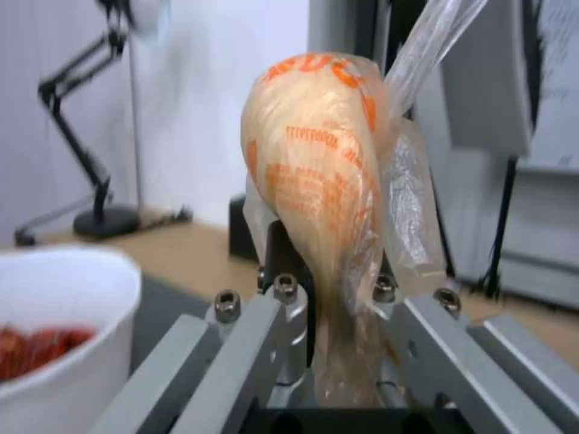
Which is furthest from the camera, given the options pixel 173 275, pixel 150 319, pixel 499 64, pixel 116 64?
pixel 499 64

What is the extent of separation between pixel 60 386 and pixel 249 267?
0.40m

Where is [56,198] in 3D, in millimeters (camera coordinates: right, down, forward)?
(-774, -49, 960)

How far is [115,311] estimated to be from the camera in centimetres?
35.3

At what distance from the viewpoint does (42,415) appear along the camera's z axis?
225mm

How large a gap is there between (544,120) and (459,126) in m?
1.01

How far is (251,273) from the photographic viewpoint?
58.8 cm

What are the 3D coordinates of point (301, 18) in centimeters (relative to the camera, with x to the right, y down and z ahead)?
(2.4, -32.4, 63.1)

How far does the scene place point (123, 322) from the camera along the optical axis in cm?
27.8

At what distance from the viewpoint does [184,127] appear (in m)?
0.80

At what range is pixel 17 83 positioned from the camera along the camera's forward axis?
2.918 feet

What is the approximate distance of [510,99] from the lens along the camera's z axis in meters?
1.25

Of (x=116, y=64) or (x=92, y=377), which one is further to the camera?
(x=116, y=64)

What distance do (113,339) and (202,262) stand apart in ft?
1.14

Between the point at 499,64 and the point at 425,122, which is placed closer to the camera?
the point at 499,64

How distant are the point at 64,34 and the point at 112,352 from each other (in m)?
0.98

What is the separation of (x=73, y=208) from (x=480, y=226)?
8.900 feet

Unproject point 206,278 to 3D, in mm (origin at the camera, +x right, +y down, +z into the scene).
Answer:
(-160, 88, 559)

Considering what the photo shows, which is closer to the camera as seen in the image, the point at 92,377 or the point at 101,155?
the point at 92,377

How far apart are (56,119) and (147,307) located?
0.47 m

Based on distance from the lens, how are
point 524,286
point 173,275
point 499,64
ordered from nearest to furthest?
1. point 173,275
2. point 499,64
3. point 524,286

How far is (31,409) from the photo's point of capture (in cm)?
21.8

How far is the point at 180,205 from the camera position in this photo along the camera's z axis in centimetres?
84.9
